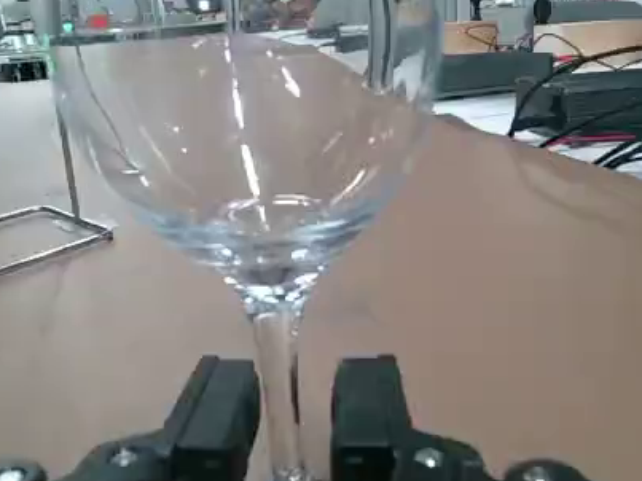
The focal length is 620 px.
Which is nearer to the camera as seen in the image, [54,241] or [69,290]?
[69,290]

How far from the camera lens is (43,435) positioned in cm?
24.1

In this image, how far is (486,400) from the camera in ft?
0.79

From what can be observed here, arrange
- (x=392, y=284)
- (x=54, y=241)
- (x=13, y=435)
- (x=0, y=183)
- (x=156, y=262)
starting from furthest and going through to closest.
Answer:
(x=0, y=183) → (x=54, y=241) → (x=156, y=262) → (x=392, y=284) → (x=13, y=435)

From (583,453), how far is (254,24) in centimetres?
18.2

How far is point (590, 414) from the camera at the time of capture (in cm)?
22.9

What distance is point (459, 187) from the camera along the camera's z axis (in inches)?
20.27

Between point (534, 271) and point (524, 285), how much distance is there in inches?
0.83

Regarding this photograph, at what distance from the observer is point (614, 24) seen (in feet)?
4.15

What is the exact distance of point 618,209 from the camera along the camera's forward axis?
16.95 inches

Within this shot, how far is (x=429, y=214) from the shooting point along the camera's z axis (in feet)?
1.49

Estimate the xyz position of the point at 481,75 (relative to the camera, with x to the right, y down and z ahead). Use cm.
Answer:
(26.1, -26.8, 98.1)

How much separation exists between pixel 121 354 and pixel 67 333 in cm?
4.2

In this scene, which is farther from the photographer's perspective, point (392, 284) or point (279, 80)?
point (392, 284)

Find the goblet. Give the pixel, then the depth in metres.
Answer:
[244, 104], 0.111 metres

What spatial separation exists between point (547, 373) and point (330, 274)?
0.14 m

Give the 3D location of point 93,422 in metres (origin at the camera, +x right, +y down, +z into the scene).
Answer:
(-0.089, 0.071, 0.246)

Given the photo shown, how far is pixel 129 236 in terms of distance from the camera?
453 millimetres
